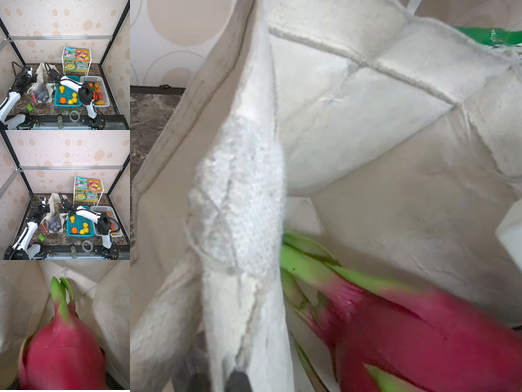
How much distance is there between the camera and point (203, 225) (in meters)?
0.09

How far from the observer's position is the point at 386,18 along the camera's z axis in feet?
0.55

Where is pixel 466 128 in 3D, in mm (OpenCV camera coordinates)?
(71, -35, 238)

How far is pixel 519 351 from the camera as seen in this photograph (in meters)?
0.20

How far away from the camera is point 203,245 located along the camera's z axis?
8.5 centimetres

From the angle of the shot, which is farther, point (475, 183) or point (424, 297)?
point (475, 183)

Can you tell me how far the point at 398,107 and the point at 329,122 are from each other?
0.120 ft

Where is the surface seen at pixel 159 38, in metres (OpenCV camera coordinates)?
(-0.212, -0.190, 0.453)

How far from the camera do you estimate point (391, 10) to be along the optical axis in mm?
167

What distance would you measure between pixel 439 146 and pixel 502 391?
0.12 m

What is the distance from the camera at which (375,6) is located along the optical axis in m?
0.16

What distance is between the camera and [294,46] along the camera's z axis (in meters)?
0.16

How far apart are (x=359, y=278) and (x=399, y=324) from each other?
33 mm

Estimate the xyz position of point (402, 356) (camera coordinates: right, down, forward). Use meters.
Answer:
(0.032, 0.070, 0.202)

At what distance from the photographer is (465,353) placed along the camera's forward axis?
0.20 m

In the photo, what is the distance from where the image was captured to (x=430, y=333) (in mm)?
202

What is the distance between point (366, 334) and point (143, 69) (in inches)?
17.04

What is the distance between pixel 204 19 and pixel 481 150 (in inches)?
14.67
